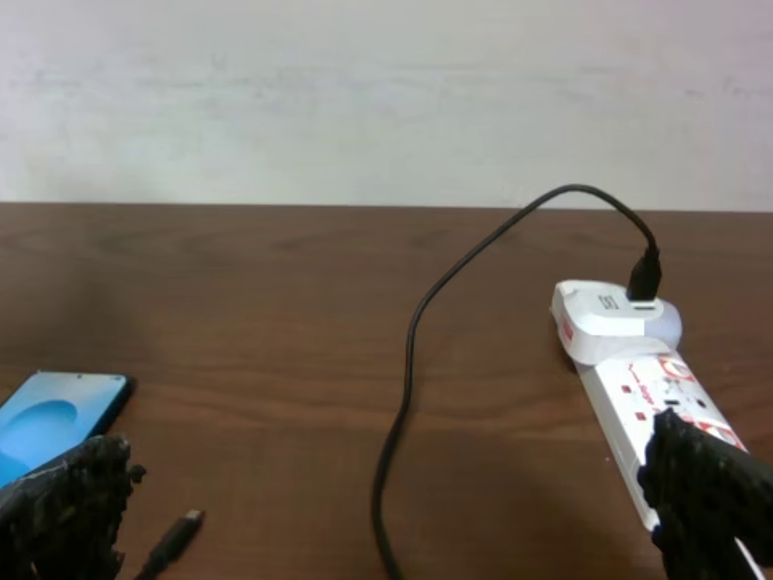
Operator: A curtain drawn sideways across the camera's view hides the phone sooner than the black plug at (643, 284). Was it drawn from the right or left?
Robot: left
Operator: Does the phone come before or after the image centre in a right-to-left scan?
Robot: after
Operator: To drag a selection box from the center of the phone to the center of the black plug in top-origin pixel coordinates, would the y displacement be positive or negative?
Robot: negative
